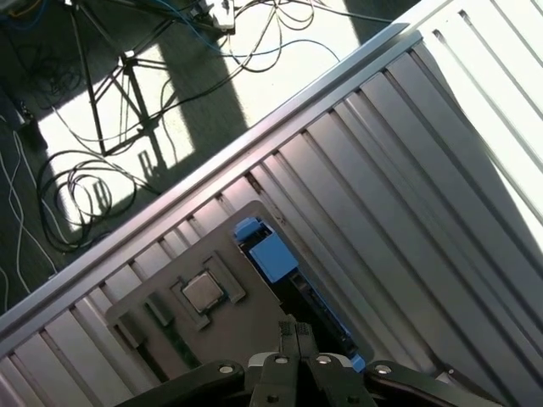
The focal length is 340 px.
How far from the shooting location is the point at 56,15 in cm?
122.1

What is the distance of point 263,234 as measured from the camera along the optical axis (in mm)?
227

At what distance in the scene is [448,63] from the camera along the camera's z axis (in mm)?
391

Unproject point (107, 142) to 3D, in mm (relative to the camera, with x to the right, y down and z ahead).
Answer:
(-595, -239, 1207)

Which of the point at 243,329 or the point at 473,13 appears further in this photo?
the point at 473,13

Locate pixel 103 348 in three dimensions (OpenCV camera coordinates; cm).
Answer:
(-18.2, 15.3, 36.1)

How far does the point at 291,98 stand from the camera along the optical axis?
0.380m

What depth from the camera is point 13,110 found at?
117.7 cm

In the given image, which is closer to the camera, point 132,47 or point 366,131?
point 366,131

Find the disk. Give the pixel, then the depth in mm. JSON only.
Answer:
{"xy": [270, 258], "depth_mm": 214}

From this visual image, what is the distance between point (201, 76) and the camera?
4.040 feet

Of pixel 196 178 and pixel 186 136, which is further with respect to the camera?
pixel 186 136

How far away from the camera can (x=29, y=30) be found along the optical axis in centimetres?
121.5

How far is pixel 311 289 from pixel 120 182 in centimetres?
115.1

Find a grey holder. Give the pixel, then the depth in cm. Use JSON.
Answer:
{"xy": [216, 254], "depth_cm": 35.2}

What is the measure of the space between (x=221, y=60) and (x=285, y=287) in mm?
1199

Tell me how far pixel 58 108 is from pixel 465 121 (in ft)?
4.335

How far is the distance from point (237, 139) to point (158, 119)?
95.5 centimetres

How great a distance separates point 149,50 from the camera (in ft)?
4.021
